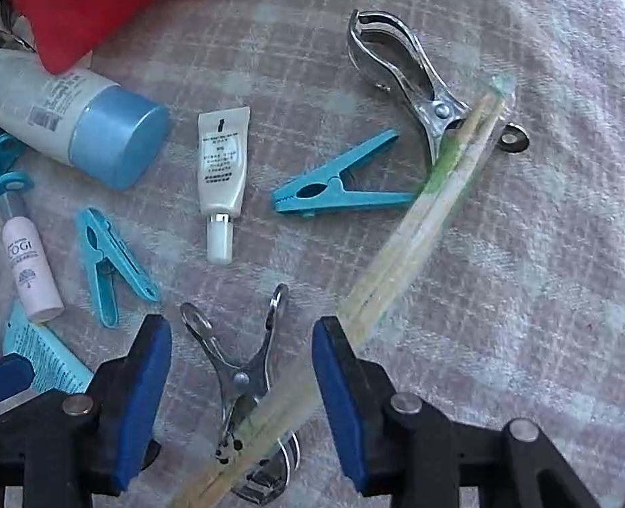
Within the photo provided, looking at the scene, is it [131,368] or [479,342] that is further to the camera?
[479,342]

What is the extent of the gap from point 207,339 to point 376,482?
10.6 cm

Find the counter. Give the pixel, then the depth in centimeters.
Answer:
(542,241), 14.7 centimeters

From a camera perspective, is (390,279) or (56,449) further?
(390,279)

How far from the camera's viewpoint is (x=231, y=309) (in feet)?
0.536

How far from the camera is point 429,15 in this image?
0.528 ft

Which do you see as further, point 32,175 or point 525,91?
point 32,175

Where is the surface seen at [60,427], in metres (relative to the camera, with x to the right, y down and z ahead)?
(-0.045, 0.034, 0.063)

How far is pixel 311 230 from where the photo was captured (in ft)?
0.530

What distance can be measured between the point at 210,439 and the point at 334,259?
0.299 ft

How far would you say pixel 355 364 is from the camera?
0.097 m

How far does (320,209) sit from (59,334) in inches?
5.51

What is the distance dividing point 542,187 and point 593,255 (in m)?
0.036

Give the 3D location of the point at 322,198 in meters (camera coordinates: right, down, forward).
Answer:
(0.004, -0.020, 0.152)

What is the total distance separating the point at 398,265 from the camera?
0.136 meters

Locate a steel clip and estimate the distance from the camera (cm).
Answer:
(240, 375), 15.5 cm

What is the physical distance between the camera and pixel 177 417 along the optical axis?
0.162 meters

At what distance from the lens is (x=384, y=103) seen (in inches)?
6.35

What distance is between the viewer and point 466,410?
5.77 inches
